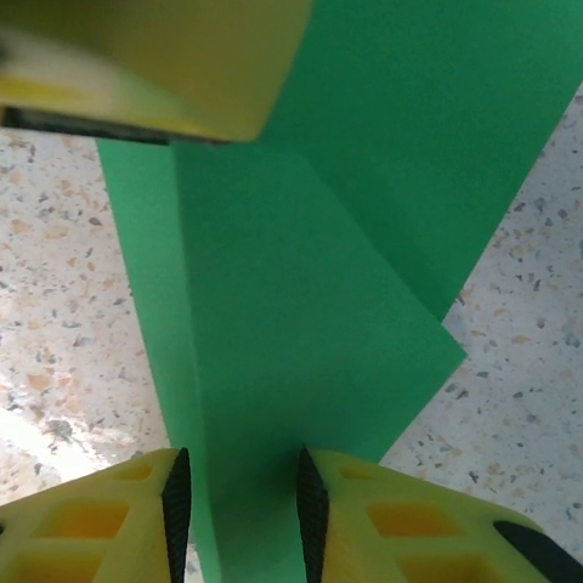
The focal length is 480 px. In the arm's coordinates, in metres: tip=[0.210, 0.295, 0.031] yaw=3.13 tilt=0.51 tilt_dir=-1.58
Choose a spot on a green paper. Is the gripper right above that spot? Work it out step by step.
Green paper: pixel (288, 340)
Where the gripper would land: (244, 457)
Error right in the image ≈ 0.010 m
Error up in the image ≈ 0.025 m
Image right, in the arm's axes = (cos(yaw), sin(yaw)) = (cos(3.13), sin(3.13)) = (-1.000, 0.012)
Image up, in the arm's axes = (-sin(yaw), cos(yaw)) = (-0.012, -1.000)
Move = error right × image right + error up × image up = 0.010 × (-1.000, 0.012) + 0.025 × (-0.012, -1.000) = (-0.010, -0.025) m
Goal = tip + move = (0.210, 0.295) + (-0.010, -0.025) = (0.200, 0.270) m
Distance to move = √((-0.010)² + (-0.025)²) = 0.027 m
Lined up (within 0.02 m)? 0.027 ≥ 0.02, so no
